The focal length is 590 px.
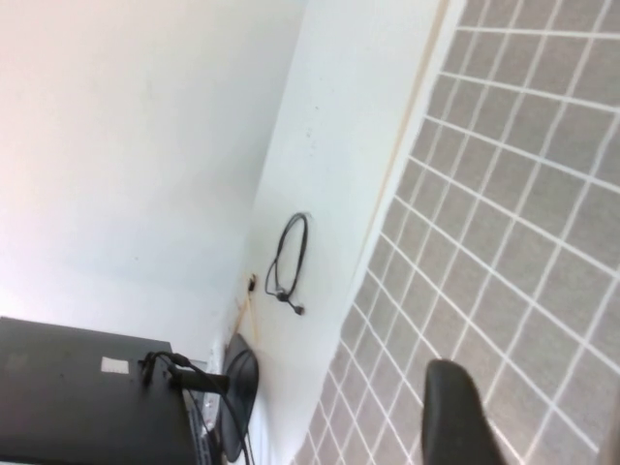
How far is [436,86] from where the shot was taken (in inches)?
21.31

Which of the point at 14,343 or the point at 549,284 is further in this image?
the point at 14,343

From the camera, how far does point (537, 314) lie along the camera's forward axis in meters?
0.35

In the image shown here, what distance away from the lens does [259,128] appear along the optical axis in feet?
4.71

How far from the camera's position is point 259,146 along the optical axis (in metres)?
1.46

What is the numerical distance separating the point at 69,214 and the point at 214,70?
0.50 metres

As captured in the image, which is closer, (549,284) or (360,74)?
(549,284)

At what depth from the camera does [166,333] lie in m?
1.64

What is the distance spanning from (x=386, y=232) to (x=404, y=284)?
0.254 feet

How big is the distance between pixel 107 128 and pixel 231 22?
373mm

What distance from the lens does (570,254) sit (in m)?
0.33

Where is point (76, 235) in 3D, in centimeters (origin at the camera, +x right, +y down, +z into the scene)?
(-57.5, -2.4, 146.6)

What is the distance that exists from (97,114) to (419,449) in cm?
116.7

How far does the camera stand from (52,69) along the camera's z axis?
4.234 ft

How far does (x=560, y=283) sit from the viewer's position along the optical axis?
0.33 metres

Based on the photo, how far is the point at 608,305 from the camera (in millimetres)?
299

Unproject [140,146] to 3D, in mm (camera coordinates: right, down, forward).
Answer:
(-397, -234, 1401)

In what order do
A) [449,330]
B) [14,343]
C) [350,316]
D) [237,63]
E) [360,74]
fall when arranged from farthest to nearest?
[237,63] > [14,343] > [360,74] > [350,316] > [449,330]

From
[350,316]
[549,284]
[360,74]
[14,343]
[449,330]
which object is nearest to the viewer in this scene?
[549,284]

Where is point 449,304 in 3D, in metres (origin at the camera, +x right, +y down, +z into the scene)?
(0.105, 0.044, 0.437)

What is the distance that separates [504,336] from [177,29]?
1.15m

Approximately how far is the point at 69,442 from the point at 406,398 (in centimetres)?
44.5
